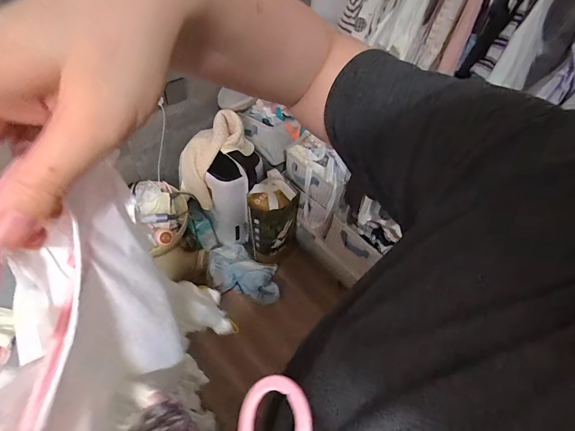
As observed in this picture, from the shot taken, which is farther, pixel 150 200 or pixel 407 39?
pixel 150 200

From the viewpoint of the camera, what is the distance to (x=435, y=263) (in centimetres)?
24.4

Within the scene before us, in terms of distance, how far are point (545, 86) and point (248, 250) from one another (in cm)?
121.5

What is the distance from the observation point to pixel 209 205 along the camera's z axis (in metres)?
1.40

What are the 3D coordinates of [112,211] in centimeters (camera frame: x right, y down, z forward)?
(-10.8, -0.3, 20.2)

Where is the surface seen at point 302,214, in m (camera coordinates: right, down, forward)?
(0.058, -0.003, 1.400)

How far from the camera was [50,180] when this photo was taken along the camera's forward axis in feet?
0.41

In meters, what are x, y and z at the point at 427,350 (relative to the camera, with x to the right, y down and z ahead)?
(0.091, 0.088, 0.225)

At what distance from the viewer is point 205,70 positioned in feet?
0.71

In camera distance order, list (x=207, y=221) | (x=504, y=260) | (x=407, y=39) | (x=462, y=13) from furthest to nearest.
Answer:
(x=207, y=221), (x=407, y=39), (x=462, y=13), (x=504, y=260)

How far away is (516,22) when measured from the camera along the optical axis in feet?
2.19

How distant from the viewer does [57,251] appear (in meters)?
0.17

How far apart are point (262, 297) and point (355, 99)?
4.294 feet

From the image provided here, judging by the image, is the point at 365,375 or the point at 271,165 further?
the point at 271,165

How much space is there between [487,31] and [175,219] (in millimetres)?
1165

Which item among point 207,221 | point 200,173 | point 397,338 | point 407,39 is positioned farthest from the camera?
point 207,221

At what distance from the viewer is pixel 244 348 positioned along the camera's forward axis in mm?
1426

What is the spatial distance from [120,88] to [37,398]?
5.95 inches

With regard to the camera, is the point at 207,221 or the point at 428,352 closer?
the point at 428,352

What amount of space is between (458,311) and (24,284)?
0.814 feet

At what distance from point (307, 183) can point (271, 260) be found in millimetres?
471

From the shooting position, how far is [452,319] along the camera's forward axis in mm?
221

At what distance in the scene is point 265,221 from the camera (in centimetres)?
130.6
